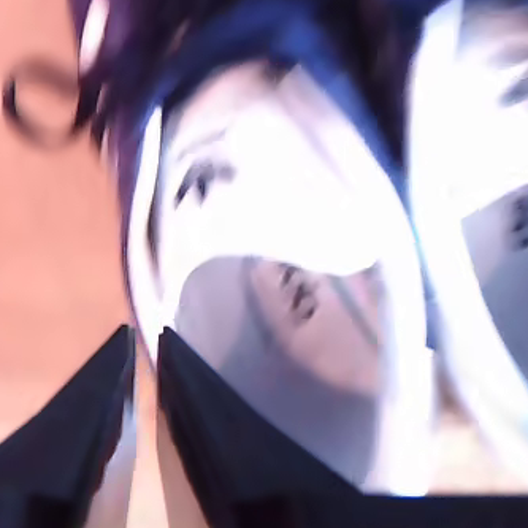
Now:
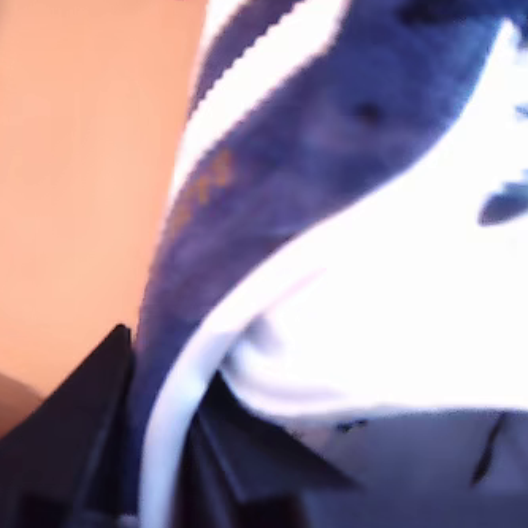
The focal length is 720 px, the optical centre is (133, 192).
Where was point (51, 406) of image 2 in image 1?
on the gripper
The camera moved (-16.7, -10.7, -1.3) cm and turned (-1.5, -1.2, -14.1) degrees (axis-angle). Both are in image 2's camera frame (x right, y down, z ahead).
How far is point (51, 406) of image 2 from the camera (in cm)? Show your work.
In image 1: it moves with the camera, so can't triangulate
Depth ≈ 9.8 cm
